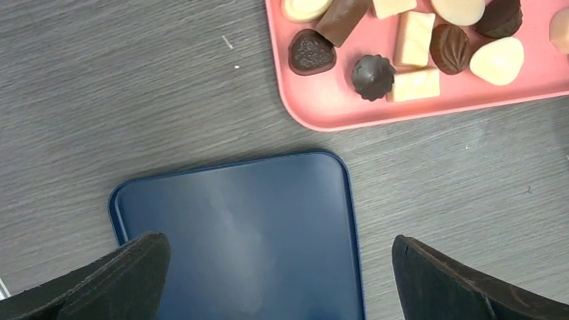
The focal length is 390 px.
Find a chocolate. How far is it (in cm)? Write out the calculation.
Position in the image: (350, 5)
Edges: (331, 5), (356, 24)
Apparent size = √((356 - 331)² + (24 - 5)²) = 31 px
Actual size ≈ 2.0 cm
Depth = focal length · actual size / apparent size = 390 · 2.0 / 31 = 25.2 cm
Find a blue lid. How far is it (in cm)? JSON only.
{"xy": [264, 291], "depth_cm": 33.2}
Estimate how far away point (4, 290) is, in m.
0.33
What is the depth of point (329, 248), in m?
0.32
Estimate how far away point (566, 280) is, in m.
0.34
